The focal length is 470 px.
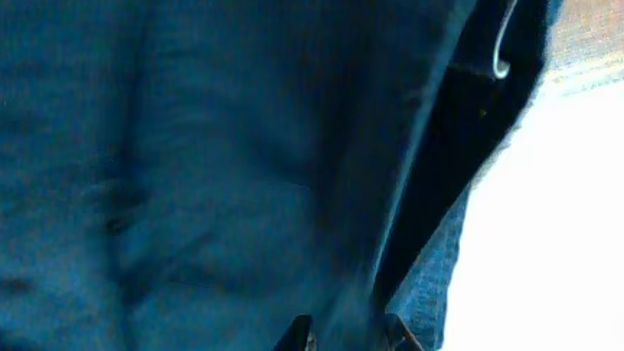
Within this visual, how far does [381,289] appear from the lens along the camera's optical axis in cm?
26.5

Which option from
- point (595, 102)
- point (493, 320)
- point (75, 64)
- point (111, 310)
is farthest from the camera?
point (493, 320)

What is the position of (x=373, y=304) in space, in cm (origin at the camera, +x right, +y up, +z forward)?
(3.6, -7.4, 26.5)

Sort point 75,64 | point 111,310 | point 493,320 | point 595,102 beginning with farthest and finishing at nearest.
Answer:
point 493,320
point 595,102
point 111,310
point 75,64

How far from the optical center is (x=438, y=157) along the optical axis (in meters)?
0.259

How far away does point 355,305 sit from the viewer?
26.3 centimetres

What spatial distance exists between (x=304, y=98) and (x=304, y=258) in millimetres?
86

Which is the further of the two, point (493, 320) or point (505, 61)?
point (493, 320)

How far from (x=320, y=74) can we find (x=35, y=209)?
0.493 ft

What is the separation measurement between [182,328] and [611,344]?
0.973 feet

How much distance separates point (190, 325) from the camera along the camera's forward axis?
0.833ft

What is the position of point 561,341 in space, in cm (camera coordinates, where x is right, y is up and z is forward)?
(17.3, -11.6, 30.9)

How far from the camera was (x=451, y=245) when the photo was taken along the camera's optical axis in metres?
0.274

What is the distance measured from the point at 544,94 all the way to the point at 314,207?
150 mm

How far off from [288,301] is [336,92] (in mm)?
117

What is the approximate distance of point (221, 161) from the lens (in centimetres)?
24.4

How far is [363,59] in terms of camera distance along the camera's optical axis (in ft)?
0.793

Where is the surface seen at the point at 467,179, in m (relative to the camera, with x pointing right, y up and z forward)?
(0.091, -0.002, 0.266)

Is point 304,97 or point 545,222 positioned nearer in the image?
point 304,97

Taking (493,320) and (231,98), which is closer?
(231,98)

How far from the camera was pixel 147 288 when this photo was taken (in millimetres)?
249

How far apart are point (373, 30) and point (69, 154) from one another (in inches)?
6.27

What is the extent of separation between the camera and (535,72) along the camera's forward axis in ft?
0.849
